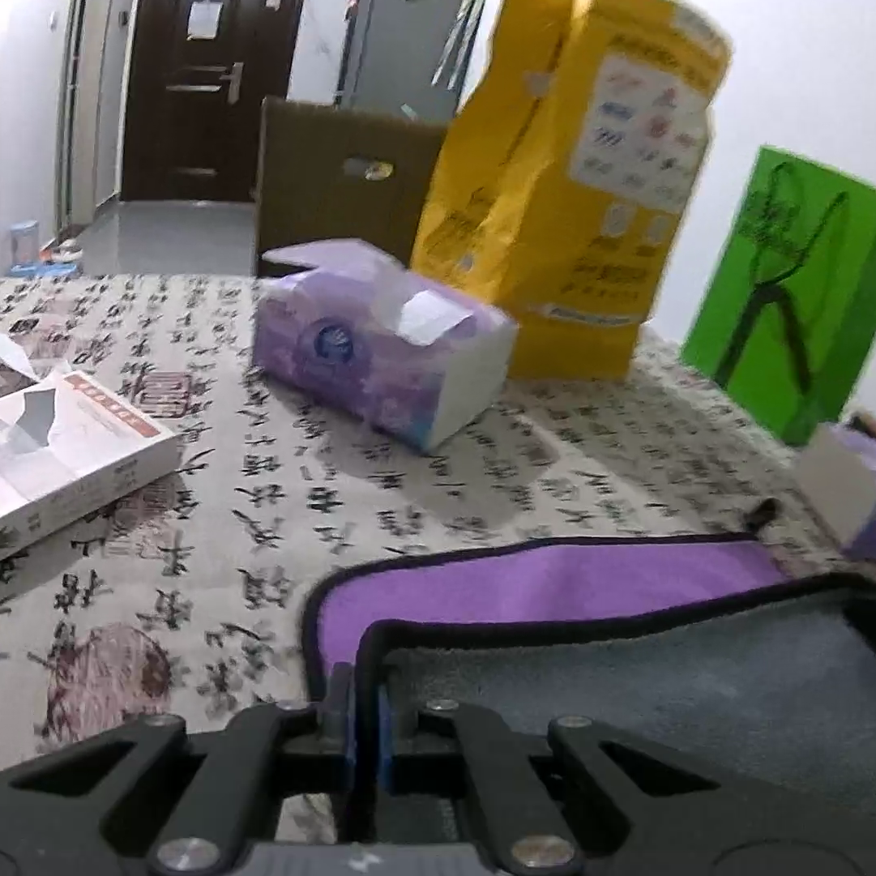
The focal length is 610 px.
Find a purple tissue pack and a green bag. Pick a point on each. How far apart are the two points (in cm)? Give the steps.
Purple tissue pack: pixel (386, 345), depth ~ 30.1 cm
Green bag: pixel (796, 301), depth ~ 43.0 cm
Difference in the image plane ~ 40.8 cm
Depth difference = 43.0 - 30.1 = 12.9 cm
Distance = sqrt(difference in the image plane**2 + depth difference**2) = sqrt(40.8**2 + 12.9**2) = 42.8 cm
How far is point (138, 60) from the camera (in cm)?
304.8
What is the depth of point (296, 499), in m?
0.280
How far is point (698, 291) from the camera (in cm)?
107.8
